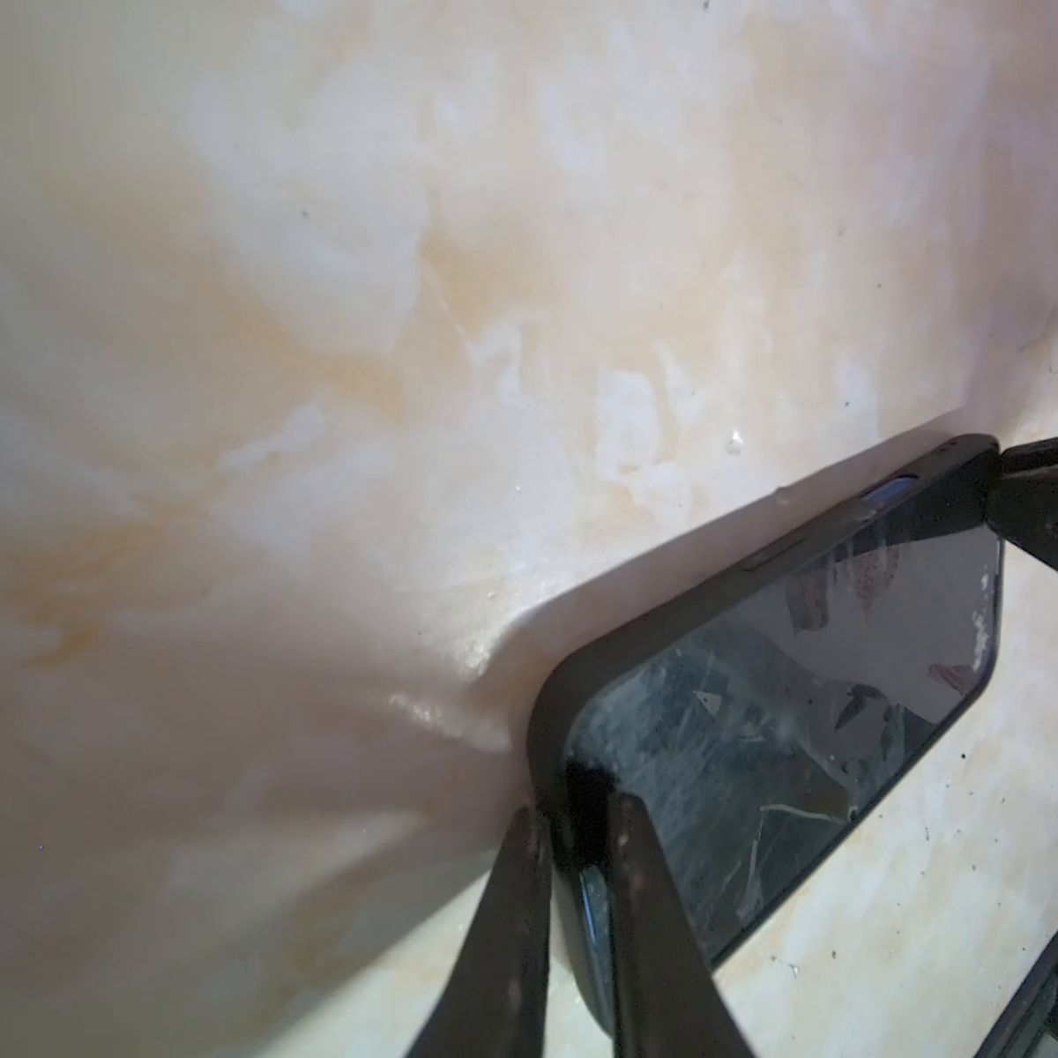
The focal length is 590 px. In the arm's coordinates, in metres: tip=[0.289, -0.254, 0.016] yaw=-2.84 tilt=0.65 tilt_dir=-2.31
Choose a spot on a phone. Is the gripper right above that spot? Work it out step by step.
Phone: at (761, 703)
Going straight down, the gripper lands at: (569, 846)
Offset right in the image ≈ 0.043 m
Offset up in the image ≈ 0.012 m
Image right, in the arm's axes = (cos(yaw), sin(yaw)) = (cos(-2.84), sin(-2.84)) = (-0.955, -0.297)
Image up, in the arm's axes = (-sin(yaw), cos(yaw)) = (0.297, -0.955)
Move = offset right × image right + offset up × image up = 0.043 × (-0.955, -0.297) + 0.012 × (0.297, -0.955) = (-0.038, -0.024) m
New position = tip + move = (0.289, -0.254) + (-0.038, -0.024) = (0.251, -0.278) m
Length of the move = √((-0.038)² + (-0.024)²) = 0.045 m
Lined up (within 0.02 m)? 0.045 ≥ 0.02, so no
